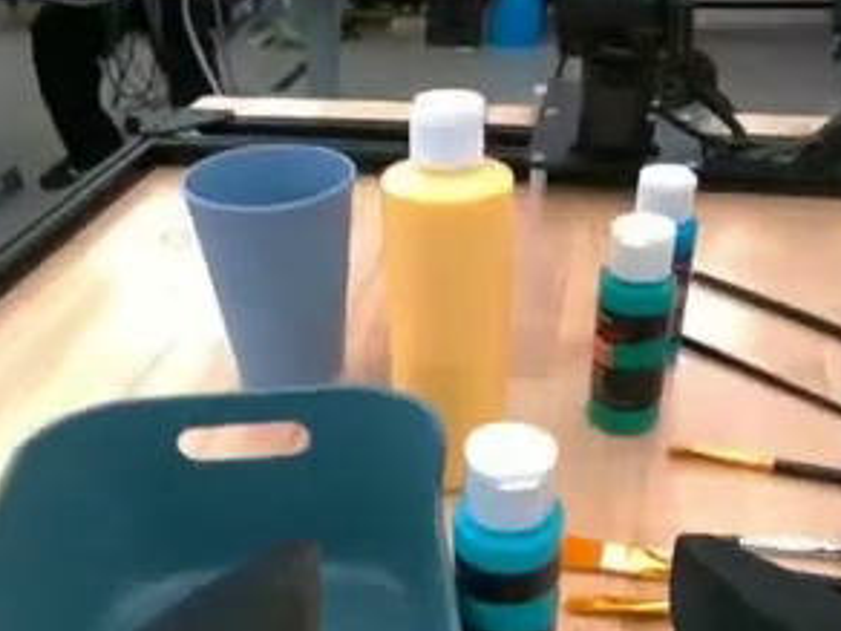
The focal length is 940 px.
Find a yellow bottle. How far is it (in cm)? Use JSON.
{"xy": [450, 211], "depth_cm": 33.4}
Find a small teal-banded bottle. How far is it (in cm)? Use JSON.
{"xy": [508, 514], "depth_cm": 27.1}
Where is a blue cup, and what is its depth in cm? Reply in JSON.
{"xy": [283, 278], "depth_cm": 43.1}
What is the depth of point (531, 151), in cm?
68.9
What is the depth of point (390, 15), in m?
3.82
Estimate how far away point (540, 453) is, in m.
0.27
